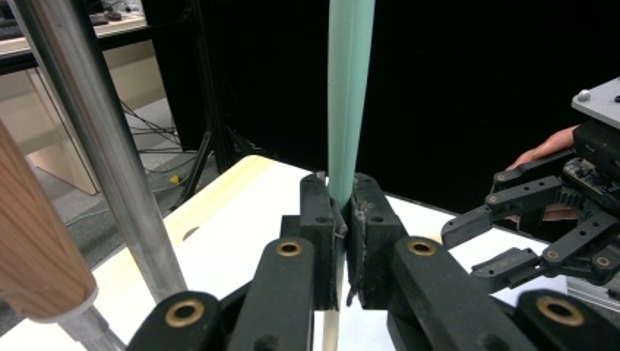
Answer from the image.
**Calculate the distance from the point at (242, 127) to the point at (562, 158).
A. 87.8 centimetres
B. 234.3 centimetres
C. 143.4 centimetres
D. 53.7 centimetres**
C

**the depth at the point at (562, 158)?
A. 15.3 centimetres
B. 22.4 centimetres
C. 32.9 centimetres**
B

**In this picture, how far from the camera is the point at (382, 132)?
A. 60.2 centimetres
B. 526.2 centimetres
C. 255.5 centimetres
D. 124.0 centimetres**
D

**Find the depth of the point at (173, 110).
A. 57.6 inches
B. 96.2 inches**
A

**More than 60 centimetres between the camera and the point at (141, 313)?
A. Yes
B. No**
B

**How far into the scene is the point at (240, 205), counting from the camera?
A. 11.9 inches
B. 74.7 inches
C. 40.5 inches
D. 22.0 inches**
D

